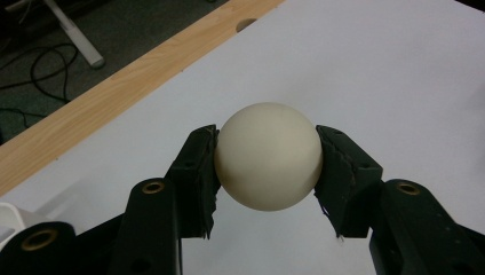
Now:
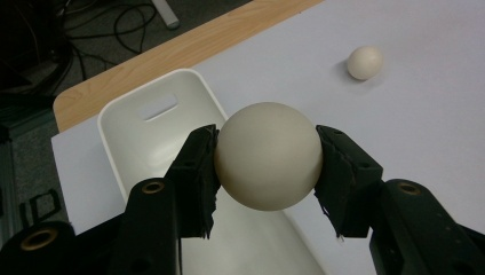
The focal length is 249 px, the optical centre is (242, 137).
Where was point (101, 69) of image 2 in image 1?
[19, 123]
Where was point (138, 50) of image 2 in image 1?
[62, 96]
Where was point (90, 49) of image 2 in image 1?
[4, 102]
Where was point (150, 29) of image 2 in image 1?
[73, 70]
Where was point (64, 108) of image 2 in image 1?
out of view
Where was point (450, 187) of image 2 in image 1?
[335, 257]
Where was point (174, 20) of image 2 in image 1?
[98, 57]
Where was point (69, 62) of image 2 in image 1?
out of view
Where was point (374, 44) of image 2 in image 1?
[257, 98]
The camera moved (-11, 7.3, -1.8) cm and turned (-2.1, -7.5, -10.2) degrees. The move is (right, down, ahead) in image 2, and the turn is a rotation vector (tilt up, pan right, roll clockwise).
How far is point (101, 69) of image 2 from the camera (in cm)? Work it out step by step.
In image 1: (19, 123)
Lens distortion: small
Without the rotation = (19, 123) rotated by (2.1, 7.5, 10.2) degrees = (77, 83)
Parallax in x = 77 − 101 = -24 px
Pixels from centre = 77 − 242 = -165 px
Depth = (focal length × move right − pixels from centre × move ahead) ÷ parallax = (249 × (-11) − (-165) × (-1.8)) ÷ (-24) = (-2739 − 297) ÷ (-24) = -3036 ÷ (-24) = 126.5 cm
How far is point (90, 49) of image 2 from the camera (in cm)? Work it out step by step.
In image 1: (4, 102)
Lens distortion: small
Without the rotation = (4, 102) rotated by (2.1, 7.5, 10.2) degrees = (67, 62)
Parallax in x = 67 − 90 = -23 px
Pixels from centre = 67 − 242 = -175 px
Depth = (focal length × move right − pixels from centre × move ahead) ÷ parallax = (249 × (-11) − (-175) × (-1.8)) ÷ (-23) = (-2739 − 315) ÷ (-23) = -3054 ÷ (-23) = 132.8 cm
